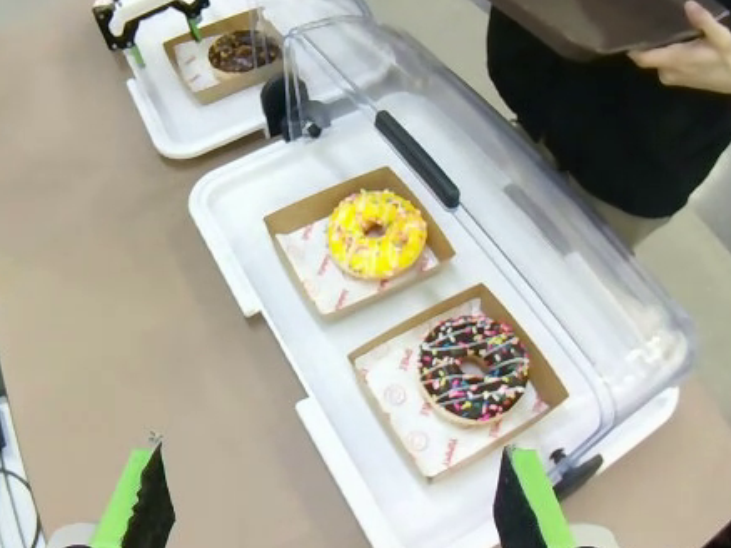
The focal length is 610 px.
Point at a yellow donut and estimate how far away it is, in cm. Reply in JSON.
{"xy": [378, 231], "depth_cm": 56.7}
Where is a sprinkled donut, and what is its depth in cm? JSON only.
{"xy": [466, 398], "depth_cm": 46.4}
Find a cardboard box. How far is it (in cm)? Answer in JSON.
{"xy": [296, 226], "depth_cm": 60.4}
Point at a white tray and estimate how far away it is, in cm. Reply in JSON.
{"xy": [426, 528], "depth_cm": 44.5}
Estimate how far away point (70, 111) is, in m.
0.766
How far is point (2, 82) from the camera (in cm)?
83.2
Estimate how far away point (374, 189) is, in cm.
60.9
